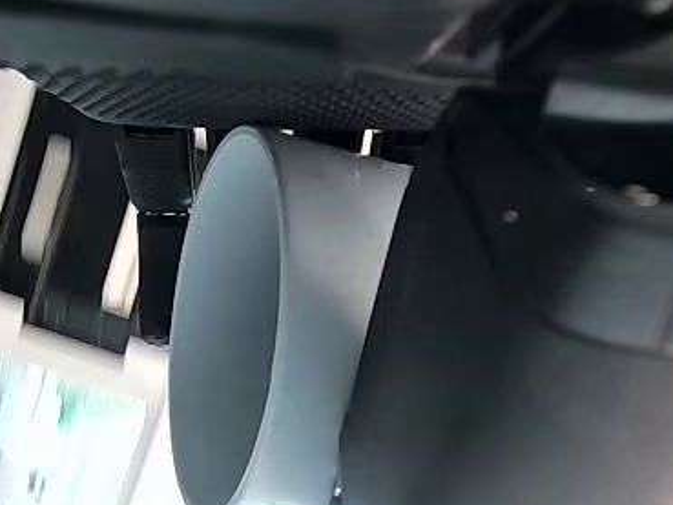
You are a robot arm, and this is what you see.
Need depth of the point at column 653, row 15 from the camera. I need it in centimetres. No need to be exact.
5 centimetres.
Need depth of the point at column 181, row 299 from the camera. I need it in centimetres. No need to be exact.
13 centimetres.
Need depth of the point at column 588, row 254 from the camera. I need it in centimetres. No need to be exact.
5 centimetres.
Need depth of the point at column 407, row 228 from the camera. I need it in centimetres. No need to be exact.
6 centimetres.
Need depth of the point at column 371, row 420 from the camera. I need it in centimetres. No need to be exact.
7 centimetres.
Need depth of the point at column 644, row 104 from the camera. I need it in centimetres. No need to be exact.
5 centimetres.
